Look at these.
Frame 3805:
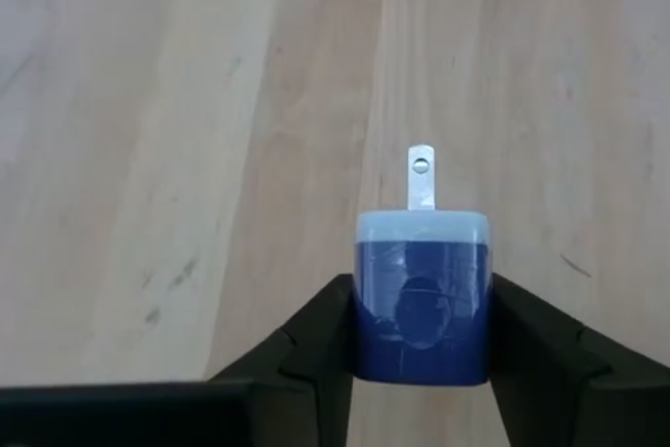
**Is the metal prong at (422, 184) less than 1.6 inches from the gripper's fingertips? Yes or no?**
yes

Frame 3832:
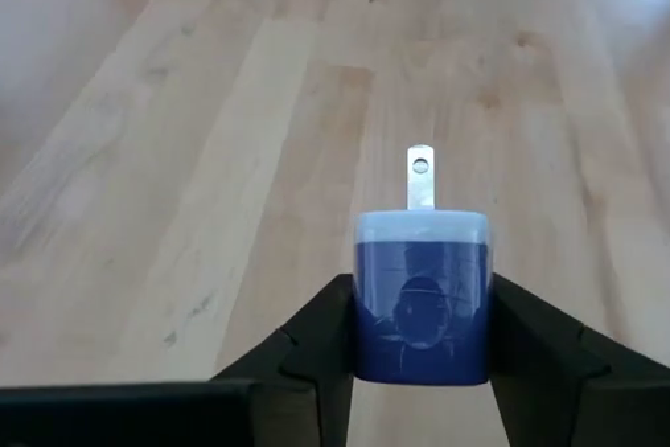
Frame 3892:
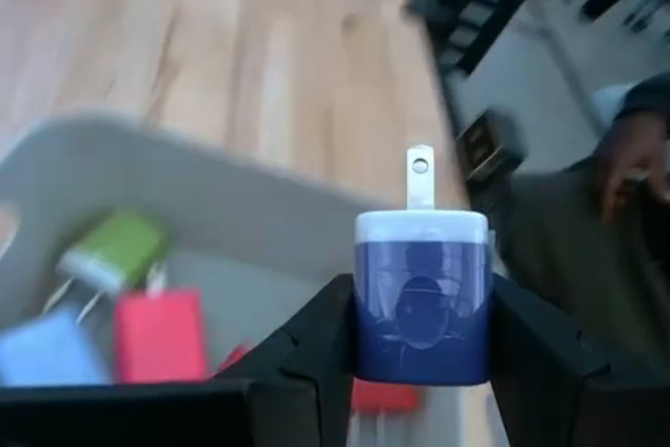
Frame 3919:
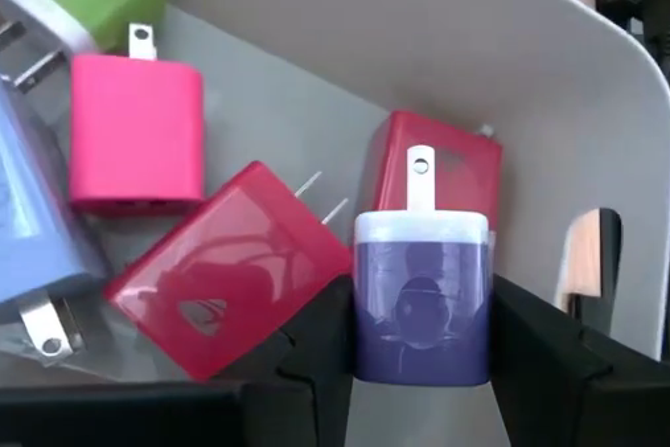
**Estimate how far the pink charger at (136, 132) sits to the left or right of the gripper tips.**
left: 2.8 inches

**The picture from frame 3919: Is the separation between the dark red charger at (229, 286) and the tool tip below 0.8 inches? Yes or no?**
no

